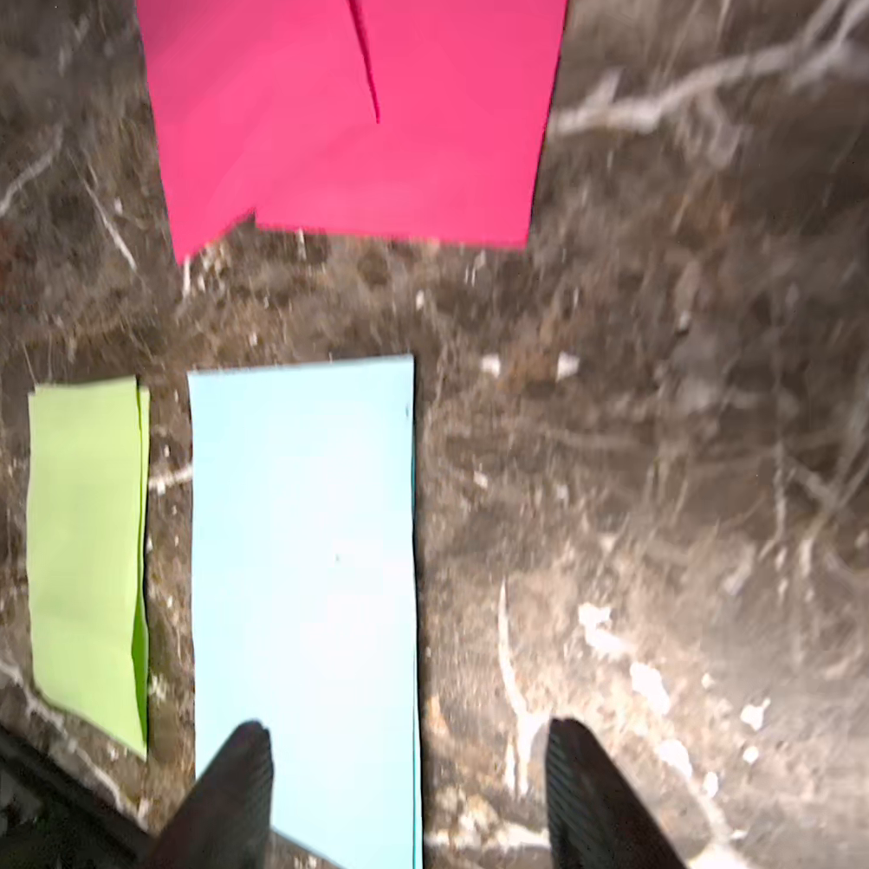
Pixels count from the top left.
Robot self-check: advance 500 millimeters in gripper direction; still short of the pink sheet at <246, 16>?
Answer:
No.
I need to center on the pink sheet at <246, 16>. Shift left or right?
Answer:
left
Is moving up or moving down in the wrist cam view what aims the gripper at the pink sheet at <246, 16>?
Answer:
up
